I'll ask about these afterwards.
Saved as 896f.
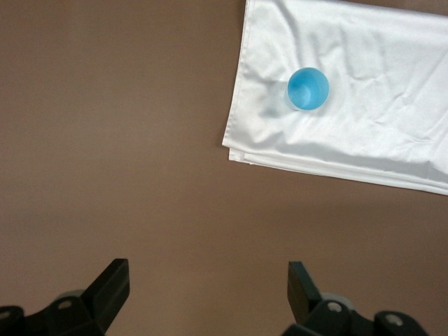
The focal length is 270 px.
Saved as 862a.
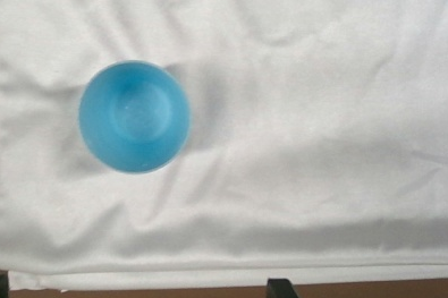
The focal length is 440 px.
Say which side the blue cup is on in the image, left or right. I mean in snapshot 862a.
left

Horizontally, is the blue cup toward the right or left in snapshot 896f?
right

